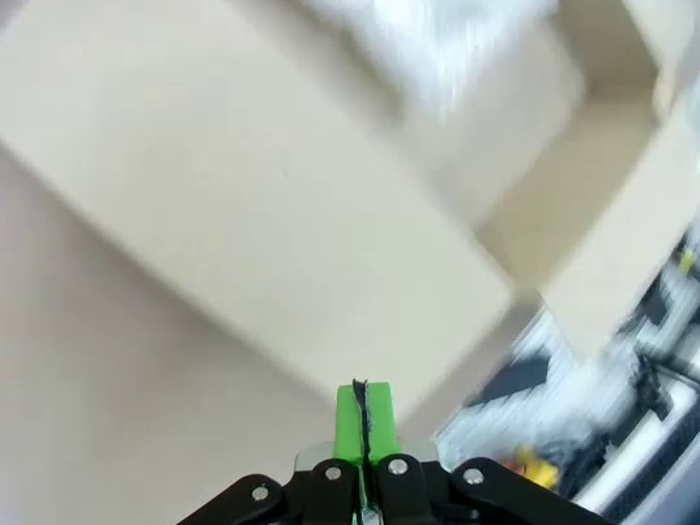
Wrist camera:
- Report the depth difference of point (396, 183) with respect to point (92, 120).
(A) 6.3cm (B) 3.5cm
- A
- farther from camera: point (22, 260) than point (673, 186)?
(A) Yes (B) No
- B
- What distance is point (51, 159) from the camera at?
(A) 26.1cm (B) 52.8cm (C) 18.3cm (D) 37.1cm
- C
- Point (46, 21) or point (114, 509): which one is farther away from the camera?
(A) point (114, 509) (B) point (46, 21)
- A
- In the actual world, point (22, 260) is how far from point (396, 183)?
(A) 26.4cm (B) 3.5cm (C) 6.9cm (D) 13.5cm
- A
